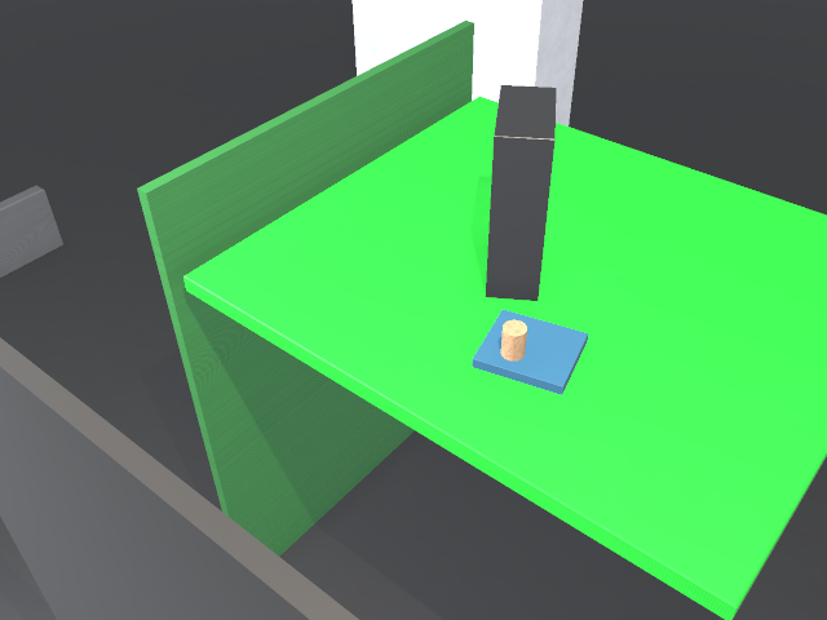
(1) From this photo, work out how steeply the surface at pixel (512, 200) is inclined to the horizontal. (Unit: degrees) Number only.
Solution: 90
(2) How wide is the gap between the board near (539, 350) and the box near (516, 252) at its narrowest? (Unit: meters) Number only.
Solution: 0.039
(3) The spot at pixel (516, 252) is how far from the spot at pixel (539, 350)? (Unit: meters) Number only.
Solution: 0.139
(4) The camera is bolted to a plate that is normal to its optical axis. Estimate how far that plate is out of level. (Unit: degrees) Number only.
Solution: 50
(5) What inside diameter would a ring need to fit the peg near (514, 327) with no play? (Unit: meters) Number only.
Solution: 0.030
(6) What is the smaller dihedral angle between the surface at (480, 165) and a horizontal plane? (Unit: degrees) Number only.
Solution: 0
